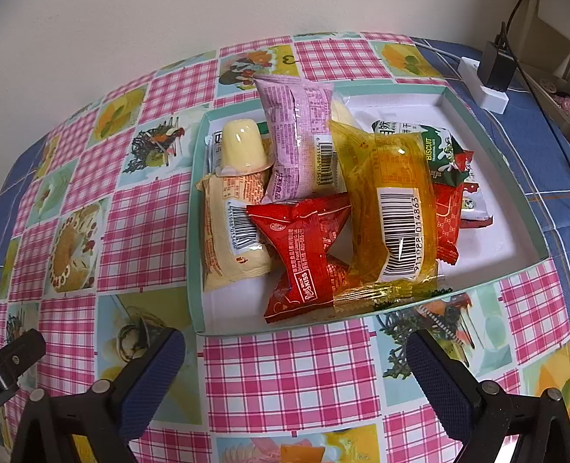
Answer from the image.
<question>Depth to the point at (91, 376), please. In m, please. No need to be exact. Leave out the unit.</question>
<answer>0.17</answer>
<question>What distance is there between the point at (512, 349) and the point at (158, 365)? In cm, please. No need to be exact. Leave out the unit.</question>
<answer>24</answer>
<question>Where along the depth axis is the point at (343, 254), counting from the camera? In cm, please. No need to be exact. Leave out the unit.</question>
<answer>17</answer>
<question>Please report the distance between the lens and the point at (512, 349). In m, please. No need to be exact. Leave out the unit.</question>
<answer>0.14</answer>
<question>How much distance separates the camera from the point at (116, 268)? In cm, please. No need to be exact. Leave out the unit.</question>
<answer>22</answer>
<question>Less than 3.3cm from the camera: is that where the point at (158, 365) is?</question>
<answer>no</answer>
